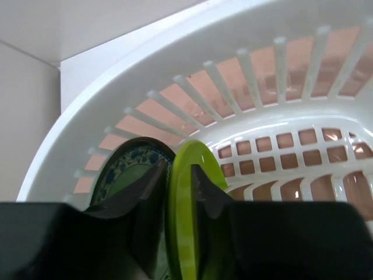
Question: Estimate depth: the blue-grey patterned plate seen at (123, 170). [centimetres] Digits only.
Answer: 19.2

Question: From where the camera stands, is the spot at (132, 59) or the spot at (219, 191) closer?
Answer: spot at (219, 191)

Question: Can you tell how much farther the camera is from the lime green plate seen at (185, 221) than from the spot at (287, 36)? [centimetres] Digits only.
Answer: 2.4

